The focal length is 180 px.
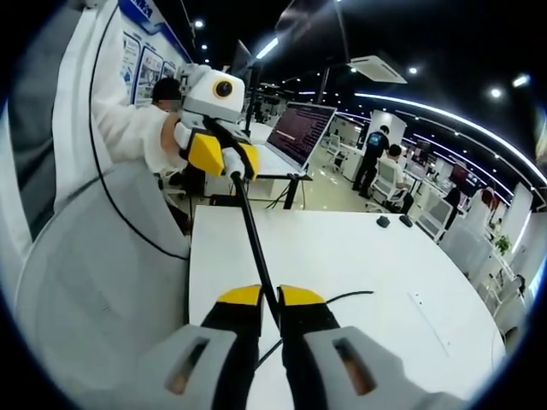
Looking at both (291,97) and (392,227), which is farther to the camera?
(291,97)

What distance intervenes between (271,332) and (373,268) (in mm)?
373

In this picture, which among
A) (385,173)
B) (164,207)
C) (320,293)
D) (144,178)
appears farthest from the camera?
(385,173)

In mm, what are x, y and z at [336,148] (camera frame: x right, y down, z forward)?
(1561, -1459, 4167)

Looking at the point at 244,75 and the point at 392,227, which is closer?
the point at 392,227

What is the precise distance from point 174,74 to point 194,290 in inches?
158.35

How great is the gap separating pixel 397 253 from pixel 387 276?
18.1cm

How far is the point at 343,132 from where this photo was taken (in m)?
5.26

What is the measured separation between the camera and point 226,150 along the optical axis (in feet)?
0.49

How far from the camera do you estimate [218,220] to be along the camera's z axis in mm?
515

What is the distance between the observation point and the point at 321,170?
419.6cm

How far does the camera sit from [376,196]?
116.90 inches

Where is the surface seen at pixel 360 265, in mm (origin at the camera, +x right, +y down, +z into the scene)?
(259, 177, 478)

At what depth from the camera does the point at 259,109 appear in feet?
15.13

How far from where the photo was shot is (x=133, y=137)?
8.61 inches

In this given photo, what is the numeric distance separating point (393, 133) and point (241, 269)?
243.83 inches

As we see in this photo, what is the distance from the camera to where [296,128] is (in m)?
0.63

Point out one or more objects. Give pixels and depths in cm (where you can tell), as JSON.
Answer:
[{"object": "cable", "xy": [255, 248]}, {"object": "gland", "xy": [233, 163], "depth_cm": 14.1}]
